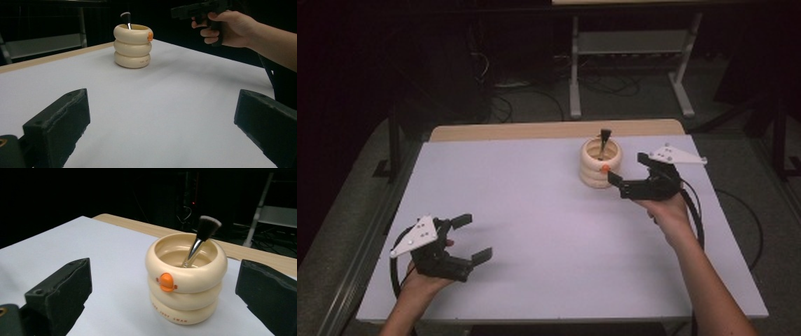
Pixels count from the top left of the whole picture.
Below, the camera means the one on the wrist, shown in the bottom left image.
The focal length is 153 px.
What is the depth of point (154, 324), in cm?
21.5
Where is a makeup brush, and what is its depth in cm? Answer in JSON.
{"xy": [202, 239], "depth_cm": 19.8}
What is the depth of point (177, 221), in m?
1.497
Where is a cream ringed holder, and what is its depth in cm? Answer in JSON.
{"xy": [185, 275], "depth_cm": 15.6}
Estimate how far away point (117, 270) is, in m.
0.319
